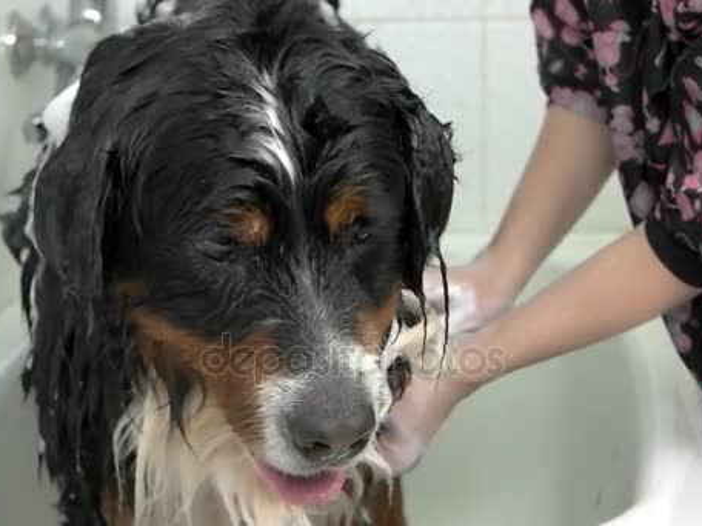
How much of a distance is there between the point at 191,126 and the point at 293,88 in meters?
0.09

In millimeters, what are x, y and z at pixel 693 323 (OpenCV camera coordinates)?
(343, 61, 1082)

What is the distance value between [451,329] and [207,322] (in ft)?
1.45

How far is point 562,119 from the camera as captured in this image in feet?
4.18

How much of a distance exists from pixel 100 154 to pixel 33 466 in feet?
1.77

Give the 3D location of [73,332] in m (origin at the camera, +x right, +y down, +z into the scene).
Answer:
(-0.25, 0.06, 0.98)

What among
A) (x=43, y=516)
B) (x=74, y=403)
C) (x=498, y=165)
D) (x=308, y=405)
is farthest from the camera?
(x=498, y=165)

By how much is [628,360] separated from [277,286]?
0.59 m

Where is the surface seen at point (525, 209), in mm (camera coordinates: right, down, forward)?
(212, -65, 1311)

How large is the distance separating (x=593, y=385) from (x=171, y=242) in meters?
0.75

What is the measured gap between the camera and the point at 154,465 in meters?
1.05

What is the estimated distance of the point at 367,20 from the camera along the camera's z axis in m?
1.74

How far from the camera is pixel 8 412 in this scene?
1225mm

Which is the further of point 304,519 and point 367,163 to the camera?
point 304,519

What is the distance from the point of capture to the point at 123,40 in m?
0.98

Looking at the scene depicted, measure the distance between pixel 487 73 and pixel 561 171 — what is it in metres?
0.50

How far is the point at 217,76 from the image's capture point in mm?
894

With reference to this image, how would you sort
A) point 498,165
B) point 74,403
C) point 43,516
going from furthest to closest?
1. point 498,165
2. point 43,516
3. point 74,403

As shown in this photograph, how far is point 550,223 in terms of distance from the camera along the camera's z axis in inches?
51.8

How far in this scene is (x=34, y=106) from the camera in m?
1.43

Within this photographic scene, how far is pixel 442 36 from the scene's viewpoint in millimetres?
1738

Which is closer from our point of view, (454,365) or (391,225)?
(391,225)

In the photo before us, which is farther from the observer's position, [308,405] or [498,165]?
[498,165]
